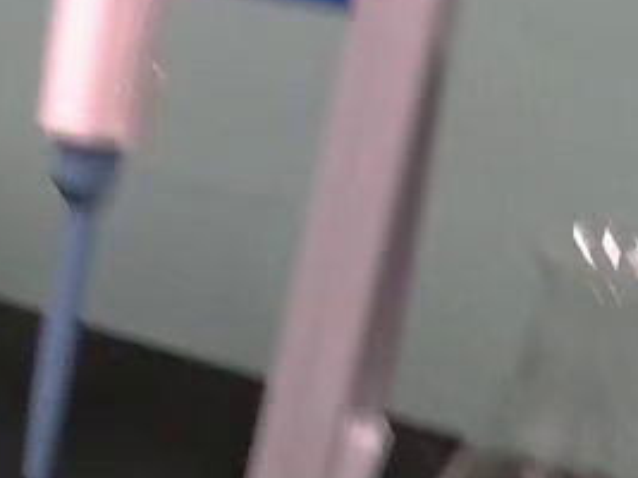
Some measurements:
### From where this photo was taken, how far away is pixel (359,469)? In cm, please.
Roughly 35.2 cm

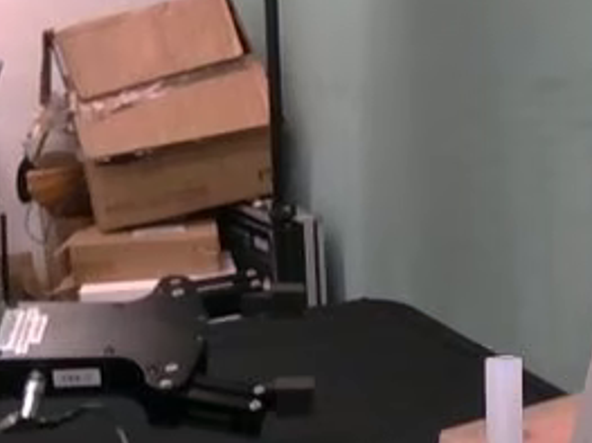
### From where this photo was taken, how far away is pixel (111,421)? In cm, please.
Roughly 65.6 cm

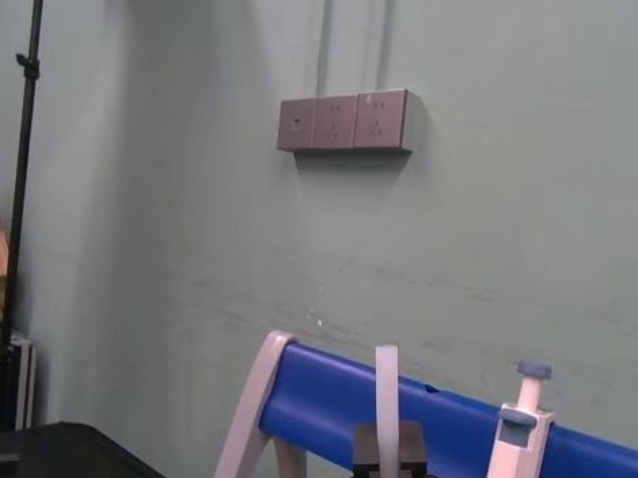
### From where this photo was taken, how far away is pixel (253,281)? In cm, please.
Roughly 102.6 cm

